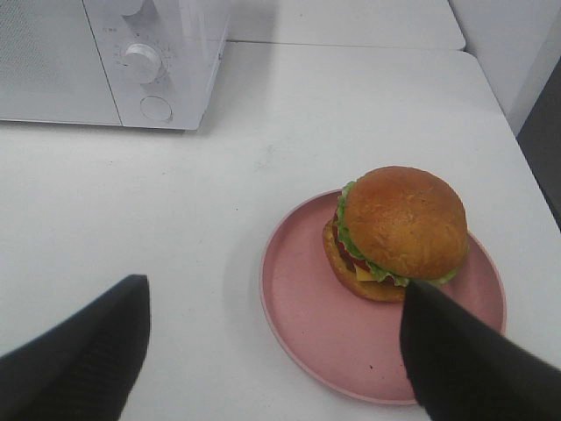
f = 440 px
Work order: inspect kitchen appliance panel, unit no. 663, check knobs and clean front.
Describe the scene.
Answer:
A burger with lettuce sits toward the upper right of a pink plate on a white surface. A grey appliance-like object with round knobs is at the top left. Two dark, blurry gripper fingers reach in from the bottom edge.
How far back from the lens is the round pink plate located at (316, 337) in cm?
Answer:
35.9
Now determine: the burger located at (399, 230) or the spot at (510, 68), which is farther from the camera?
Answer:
spot at (510, 68)
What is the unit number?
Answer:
663
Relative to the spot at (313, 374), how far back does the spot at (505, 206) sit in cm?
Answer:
14.3
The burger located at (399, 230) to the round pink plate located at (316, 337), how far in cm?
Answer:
11.6
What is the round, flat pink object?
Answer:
A plate
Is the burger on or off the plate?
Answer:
On the plate
